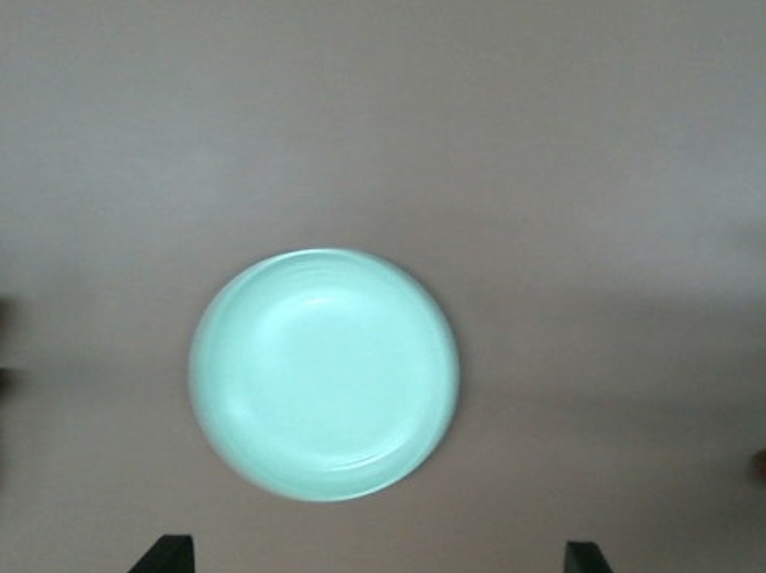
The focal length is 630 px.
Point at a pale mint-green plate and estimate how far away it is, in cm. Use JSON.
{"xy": [326, 355], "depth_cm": 50.0}
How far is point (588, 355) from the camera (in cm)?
50.3
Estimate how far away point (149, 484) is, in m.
0.52
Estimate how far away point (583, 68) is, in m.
0.47
